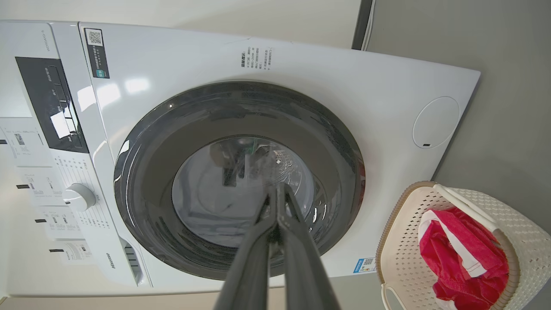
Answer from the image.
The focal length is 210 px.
Tell me the distance between point x=355, y=180 and point x=349, y=24. (in centimeters) I get 49 cm.
What's the distance from my viewpoint to point x=368, y=179 (centimeters)? The camera is 46 cm from point x=368, y=179.
What depth would a depth sensor at the camera report for point x=423, y=48 (centimeters)? Somewhere near 48 cm.
